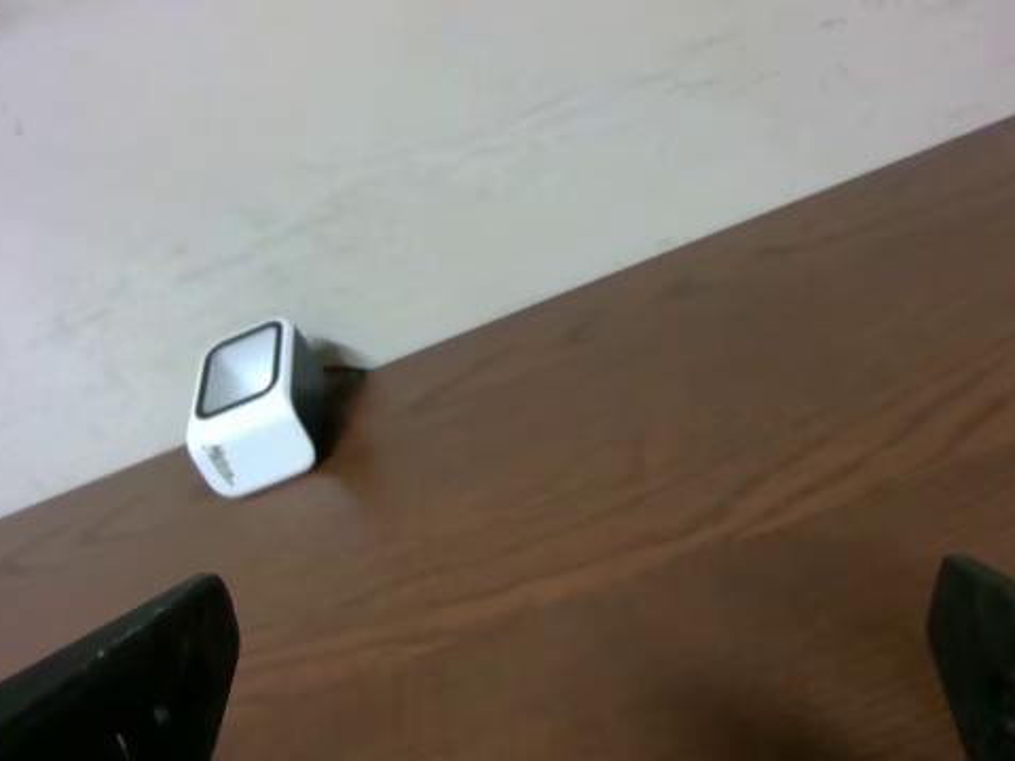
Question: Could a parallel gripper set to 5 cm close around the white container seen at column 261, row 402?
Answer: No

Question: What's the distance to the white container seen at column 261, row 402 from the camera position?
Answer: The white container seen at column 261, row 402 sits about 0.496 m away.

